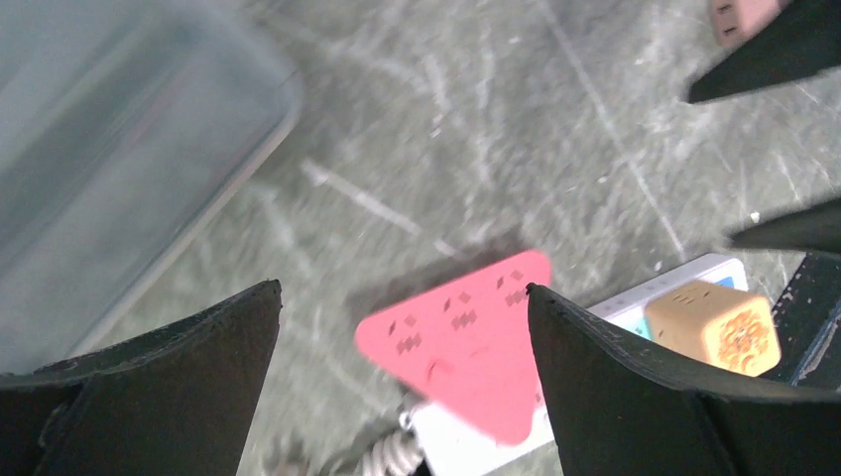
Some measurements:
If you kept only the pixel columns with index below width / 2, would the pink plug seen at [734, 20] still be visible?

No

If your gaze crosses the photo side to side and lands on the pink plug seen at [734, 20] later than the white power strip seen at [462, 451], which edge is it heading toward, right or left?

Right

